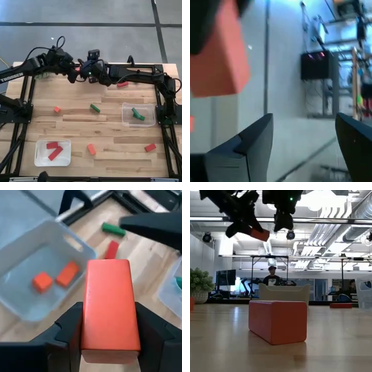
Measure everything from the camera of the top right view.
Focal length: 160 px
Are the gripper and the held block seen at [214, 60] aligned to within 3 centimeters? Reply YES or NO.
NO

